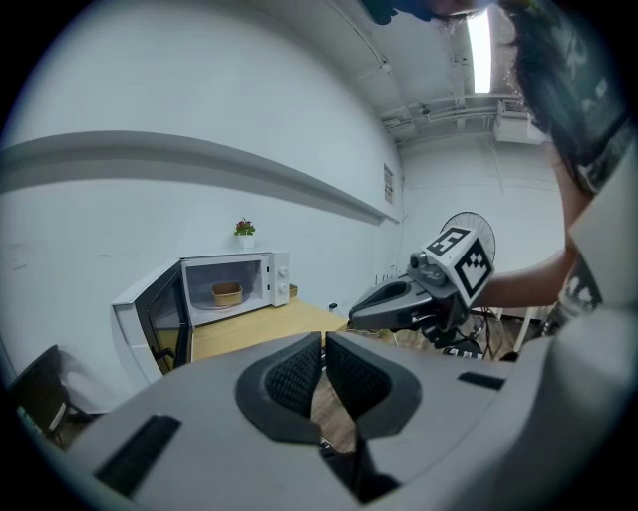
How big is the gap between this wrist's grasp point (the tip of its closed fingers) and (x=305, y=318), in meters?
0.540

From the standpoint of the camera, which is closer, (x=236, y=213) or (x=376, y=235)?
(x=236, y=213)

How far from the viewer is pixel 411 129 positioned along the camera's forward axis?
1884 mm

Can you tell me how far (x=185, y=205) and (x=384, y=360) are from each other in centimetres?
92.7

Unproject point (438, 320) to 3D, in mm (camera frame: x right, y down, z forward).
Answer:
(147, 83, 151)

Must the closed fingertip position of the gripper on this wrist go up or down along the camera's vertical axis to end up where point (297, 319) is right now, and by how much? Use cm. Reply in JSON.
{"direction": "down", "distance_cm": 21.2}

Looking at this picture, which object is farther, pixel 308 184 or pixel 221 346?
pixel 308 184

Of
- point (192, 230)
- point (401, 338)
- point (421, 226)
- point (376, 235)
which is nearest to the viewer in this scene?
point (192, 230)

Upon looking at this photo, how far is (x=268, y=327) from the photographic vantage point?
506 mm

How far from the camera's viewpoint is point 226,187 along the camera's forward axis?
2.363ft

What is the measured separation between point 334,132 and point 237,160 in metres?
0.890

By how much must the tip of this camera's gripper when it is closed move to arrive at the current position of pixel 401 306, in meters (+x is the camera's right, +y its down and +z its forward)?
(0.085, 0.006, 0.046)

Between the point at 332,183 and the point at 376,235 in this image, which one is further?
the point at 376,235

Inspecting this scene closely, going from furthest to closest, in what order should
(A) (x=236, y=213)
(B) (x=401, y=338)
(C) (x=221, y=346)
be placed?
(B) (x=401, y=338)
(A) (x=236, y=213)
(C) (x=221, y=346)

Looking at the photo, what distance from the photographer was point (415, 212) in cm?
233.5

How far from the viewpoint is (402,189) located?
2.462m

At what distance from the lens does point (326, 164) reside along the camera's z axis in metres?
1.047

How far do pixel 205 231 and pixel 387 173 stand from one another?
2315 mm

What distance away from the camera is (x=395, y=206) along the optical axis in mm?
2203

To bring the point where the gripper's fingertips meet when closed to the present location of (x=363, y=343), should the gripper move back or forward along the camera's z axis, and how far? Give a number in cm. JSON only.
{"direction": "back", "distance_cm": 2.4}

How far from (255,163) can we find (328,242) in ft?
2.807

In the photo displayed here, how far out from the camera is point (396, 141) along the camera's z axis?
231.0cm

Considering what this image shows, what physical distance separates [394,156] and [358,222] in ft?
5.486

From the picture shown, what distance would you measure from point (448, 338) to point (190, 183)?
1.056m

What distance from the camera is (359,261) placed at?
1776 millimetres

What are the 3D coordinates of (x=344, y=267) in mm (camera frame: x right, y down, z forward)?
(252, 137, 1562)

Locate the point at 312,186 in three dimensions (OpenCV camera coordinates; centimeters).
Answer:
(-6.2, -54.4, 112.7)
